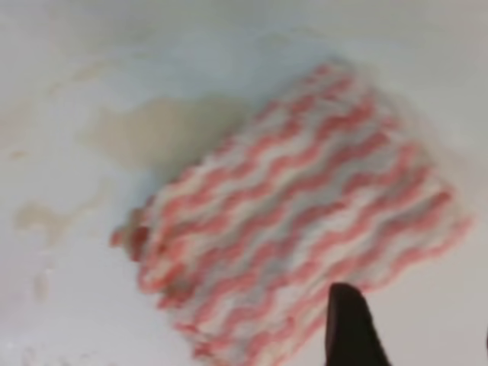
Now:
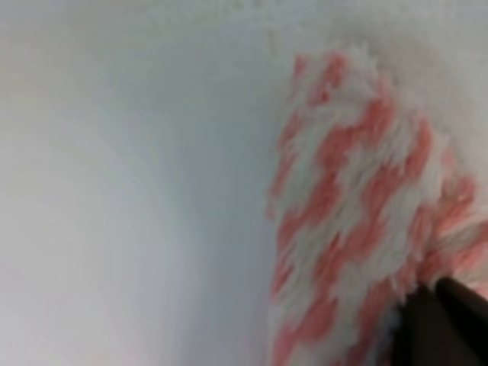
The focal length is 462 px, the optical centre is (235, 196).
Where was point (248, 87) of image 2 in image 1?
[290, 33]
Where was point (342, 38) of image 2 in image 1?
out of view
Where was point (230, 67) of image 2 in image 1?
[276, 23]
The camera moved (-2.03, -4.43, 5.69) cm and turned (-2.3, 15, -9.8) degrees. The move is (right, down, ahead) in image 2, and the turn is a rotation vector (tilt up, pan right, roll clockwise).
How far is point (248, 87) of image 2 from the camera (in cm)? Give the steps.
Match in image 1: (290, 33)
Lens distortion: small
Corrected for the turn = (290, 33) rotated by (2.3, -15, 9.8) degrees = (198, 14)
Parallax in y = 14 - 87 = -73 px
Pixels from centre = 14 - 196 = -182 px
Depth = (focal length × move down - pixels from centre × move ahead) / parallax = (462 × (-4.43) - (-182) × 5.69) / (-73) = (-2046.66 - (-1035.58)) / (-73) = -1011.08 / (-73) = 13.9 cm
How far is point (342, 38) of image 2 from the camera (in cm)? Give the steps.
Match in image 1: out of view, so can't triangulate
Depth by eye ≈ 14.4 cm
